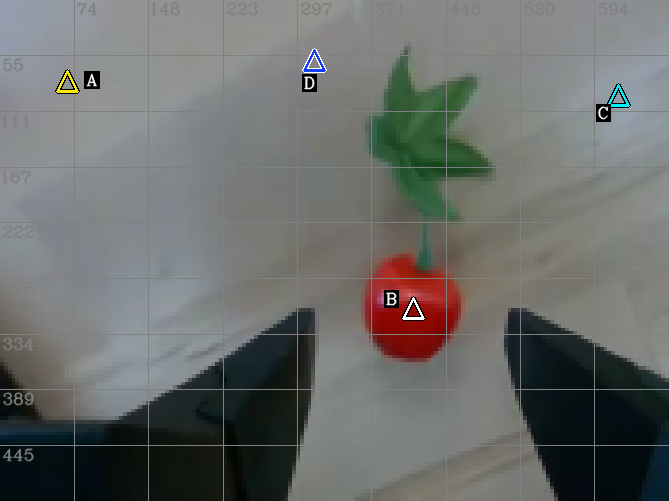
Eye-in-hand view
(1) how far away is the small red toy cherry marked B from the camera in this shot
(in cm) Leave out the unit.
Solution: 10.8
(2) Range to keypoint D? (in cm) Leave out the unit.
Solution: 11.1
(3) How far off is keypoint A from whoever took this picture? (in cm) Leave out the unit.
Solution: 12.0
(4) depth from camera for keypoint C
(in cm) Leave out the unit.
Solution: 10.3
